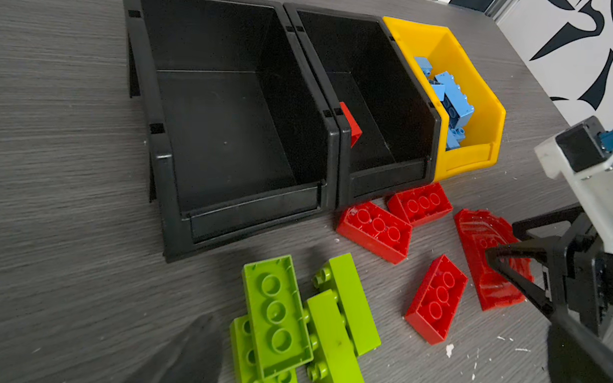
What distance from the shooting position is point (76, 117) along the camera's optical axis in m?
0.296

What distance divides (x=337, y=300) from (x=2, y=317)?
18.6 centimetres

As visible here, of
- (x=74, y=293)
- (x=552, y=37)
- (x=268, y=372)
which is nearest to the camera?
(x=268, y=372)

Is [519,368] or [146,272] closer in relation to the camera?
[146,272]

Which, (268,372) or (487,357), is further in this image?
(487,357)

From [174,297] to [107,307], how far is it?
0.115 ft

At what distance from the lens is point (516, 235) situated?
314 millimetres

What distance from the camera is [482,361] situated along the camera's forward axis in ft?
0.963

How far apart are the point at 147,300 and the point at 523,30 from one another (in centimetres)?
87.4

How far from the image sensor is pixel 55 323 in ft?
0.782

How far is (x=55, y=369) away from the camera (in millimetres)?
230

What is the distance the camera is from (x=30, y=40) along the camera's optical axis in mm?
315

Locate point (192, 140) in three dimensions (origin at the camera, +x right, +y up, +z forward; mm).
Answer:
(-92, 43, 310)

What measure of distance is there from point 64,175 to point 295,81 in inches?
6.73

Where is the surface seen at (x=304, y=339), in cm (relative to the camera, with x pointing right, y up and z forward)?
(0.3, -8.8, 23.5)

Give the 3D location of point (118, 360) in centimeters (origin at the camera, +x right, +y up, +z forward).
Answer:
(-10.3, -8.9, 23.8)

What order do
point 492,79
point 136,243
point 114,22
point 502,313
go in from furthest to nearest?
point 492,79 > point 114,22 > point 502,313 > point 136,243

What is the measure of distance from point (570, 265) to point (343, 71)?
30.6cm

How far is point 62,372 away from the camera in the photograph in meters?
0.230

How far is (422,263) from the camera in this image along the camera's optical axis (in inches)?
12.73

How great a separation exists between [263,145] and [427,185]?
16.9 centimetres

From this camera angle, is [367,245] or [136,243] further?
[367,245]

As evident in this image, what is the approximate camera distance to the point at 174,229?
0.209 metres
